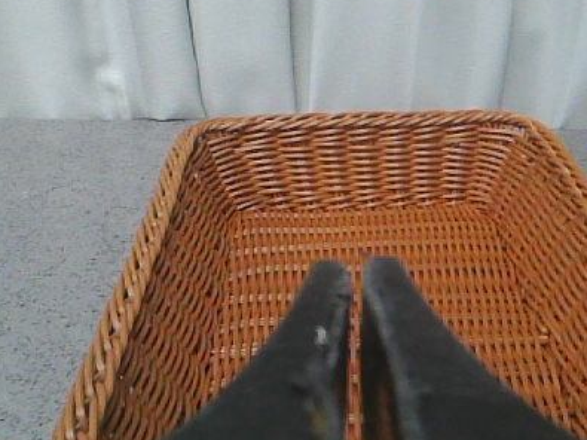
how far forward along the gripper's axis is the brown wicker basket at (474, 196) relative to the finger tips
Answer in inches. approx. 13.9 inches
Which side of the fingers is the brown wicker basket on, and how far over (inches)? right by 3.5 inches
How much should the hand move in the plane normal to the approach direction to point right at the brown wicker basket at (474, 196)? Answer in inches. right by 3.5 inches, then down by 5.5 inches
